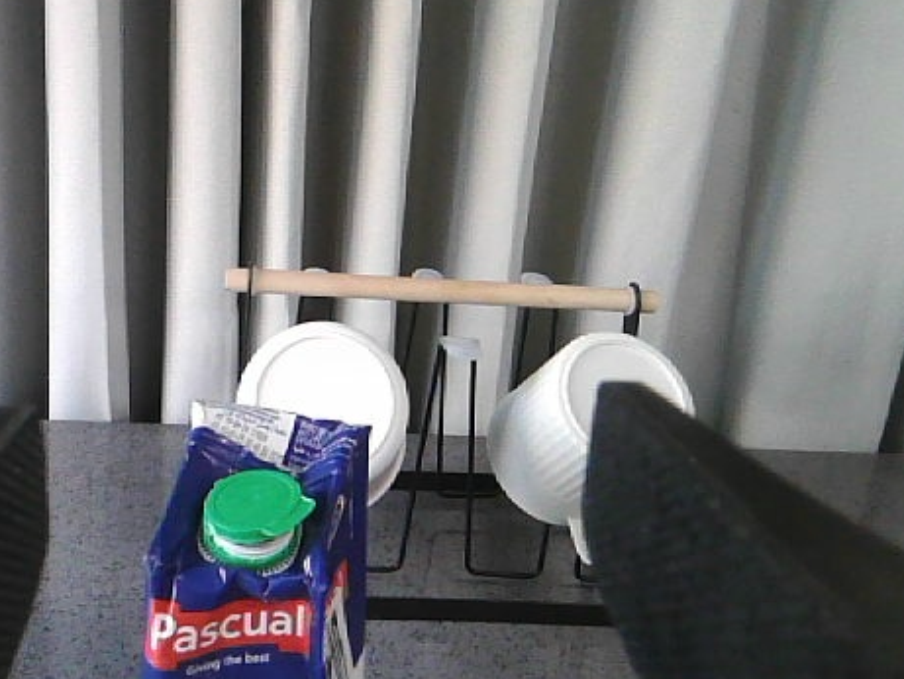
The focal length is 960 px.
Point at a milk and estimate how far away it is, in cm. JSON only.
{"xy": [261, 591], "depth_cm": 28.3}
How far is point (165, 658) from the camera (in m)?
0.28
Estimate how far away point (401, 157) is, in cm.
63.4
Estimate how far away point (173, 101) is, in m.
0.62
